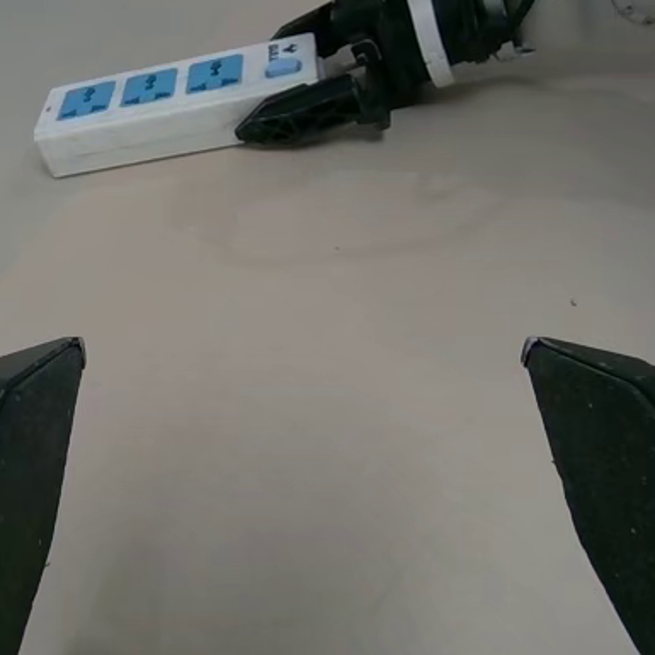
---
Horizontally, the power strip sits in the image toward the left.
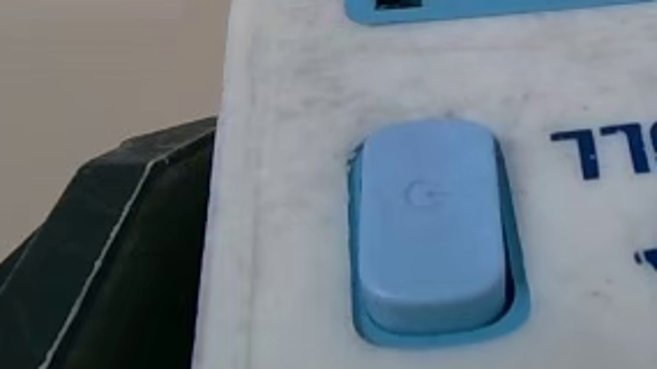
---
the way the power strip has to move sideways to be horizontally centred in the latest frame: left.
